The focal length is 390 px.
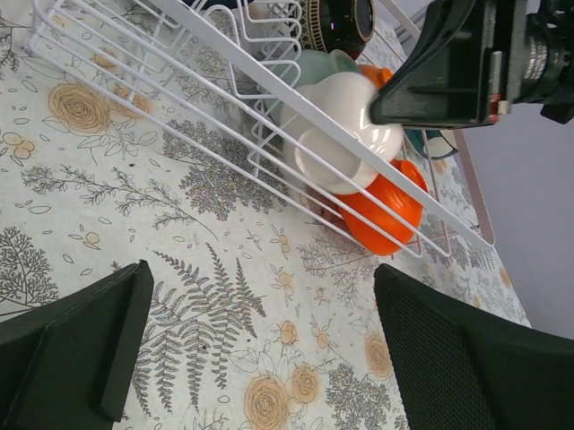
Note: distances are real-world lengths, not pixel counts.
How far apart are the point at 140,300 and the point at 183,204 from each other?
15.5 cm

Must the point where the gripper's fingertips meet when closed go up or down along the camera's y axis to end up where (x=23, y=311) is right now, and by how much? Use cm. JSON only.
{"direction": "down", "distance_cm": 2.8}

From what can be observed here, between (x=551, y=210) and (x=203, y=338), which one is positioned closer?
(x=203, y=338)

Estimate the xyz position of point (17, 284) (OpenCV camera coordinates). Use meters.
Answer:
(-0.137, 0.035, 0.187)

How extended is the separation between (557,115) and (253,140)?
268 millimetres

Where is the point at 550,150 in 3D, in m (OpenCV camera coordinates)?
(0.487, -0.121, 0.739)

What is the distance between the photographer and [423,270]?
0.509 meters

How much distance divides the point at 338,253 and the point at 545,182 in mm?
567

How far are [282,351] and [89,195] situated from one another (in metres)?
0.175

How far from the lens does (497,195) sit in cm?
79.7

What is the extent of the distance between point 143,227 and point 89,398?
167 millimetres

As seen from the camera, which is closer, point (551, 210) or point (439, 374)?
point (439, 374)

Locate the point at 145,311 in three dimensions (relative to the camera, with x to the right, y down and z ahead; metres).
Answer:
(-0.052, 0.035, 0.138)

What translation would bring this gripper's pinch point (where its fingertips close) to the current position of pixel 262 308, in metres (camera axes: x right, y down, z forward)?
(-0.009, 0.051, 0.145)

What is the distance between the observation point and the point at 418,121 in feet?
0.951

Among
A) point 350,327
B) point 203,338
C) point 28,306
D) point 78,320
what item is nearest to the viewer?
point 78,320

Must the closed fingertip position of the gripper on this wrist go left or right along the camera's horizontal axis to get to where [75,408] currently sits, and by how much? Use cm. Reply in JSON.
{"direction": "left", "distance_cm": 4.0}

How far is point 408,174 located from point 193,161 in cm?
20.6

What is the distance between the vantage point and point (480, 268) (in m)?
0.650

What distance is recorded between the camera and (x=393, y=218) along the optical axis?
1.211 feet

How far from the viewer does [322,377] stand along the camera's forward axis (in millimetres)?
308

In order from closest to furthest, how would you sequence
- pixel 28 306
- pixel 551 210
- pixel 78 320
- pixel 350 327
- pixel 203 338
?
pixel 78 320 < pixel 28 306 < pixel 203 338 < pixel 350 327 < pixel 551 210

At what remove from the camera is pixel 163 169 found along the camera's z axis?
0.281m

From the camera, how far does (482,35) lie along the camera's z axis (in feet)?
0.889

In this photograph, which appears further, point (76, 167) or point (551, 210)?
point (551, 210)

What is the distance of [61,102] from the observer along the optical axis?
0.244m

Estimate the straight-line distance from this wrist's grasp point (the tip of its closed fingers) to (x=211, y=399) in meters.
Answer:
0.134
